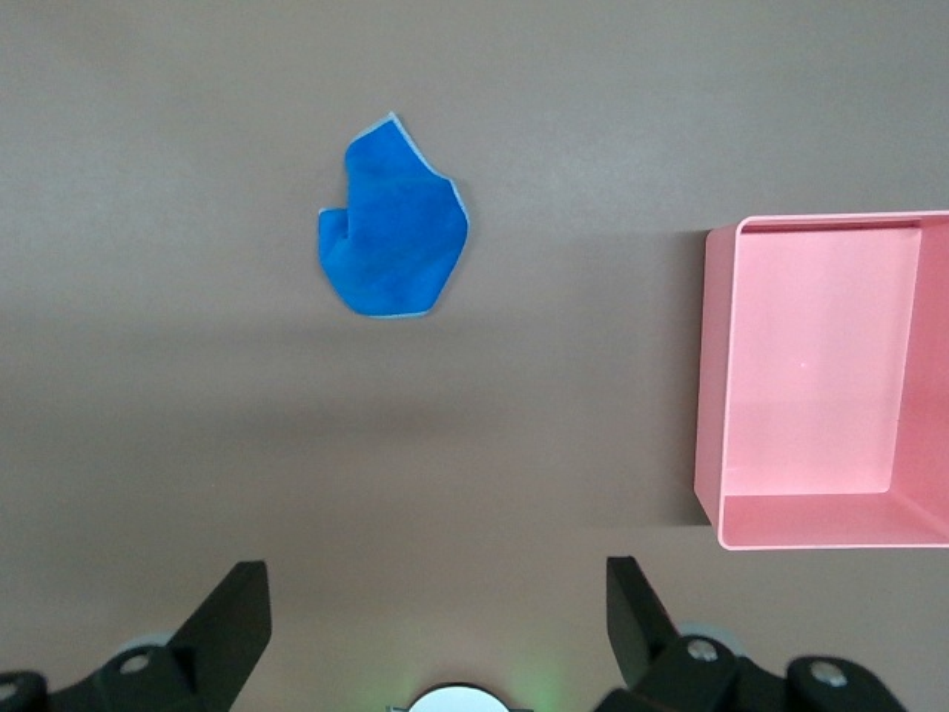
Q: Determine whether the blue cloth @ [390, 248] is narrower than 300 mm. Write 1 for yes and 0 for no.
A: 1
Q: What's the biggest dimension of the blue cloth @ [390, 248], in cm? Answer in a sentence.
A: The estimated length of the blue cloth @ [390, 248] is 17.4 cm.
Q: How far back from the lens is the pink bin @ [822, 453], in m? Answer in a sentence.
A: The estimated depth of the pink bin @ [822, 453] from the camera is 0.641 m.
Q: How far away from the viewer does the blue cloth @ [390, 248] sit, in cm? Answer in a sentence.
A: The z-distance from the camera to the blue cloth @ [390, 248] is 58.6 cm.
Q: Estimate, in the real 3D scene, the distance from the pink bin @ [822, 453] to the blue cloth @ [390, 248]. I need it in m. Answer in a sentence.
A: The blue cloth @ [390, 248] lies at a distance from the pink bin @ [822, 453] of about 0.527 m.
